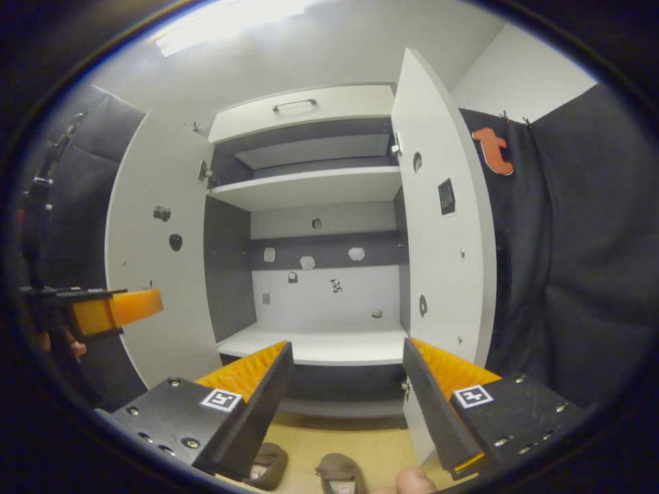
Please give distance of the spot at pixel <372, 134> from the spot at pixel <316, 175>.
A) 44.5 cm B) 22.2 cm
B) 22.2 cm
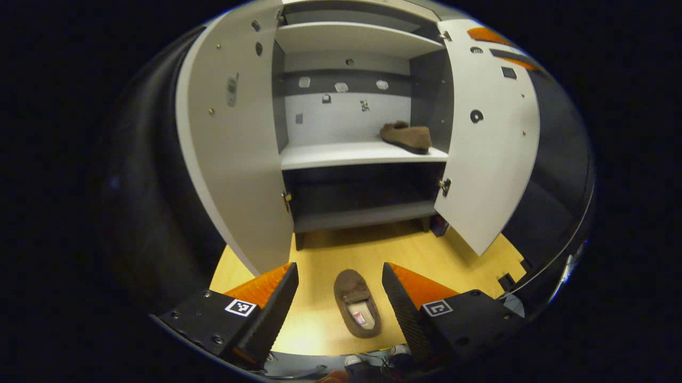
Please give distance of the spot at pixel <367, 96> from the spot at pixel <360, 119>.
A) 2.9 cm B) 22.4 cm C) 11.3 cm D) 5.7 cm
C) 11.3 cm
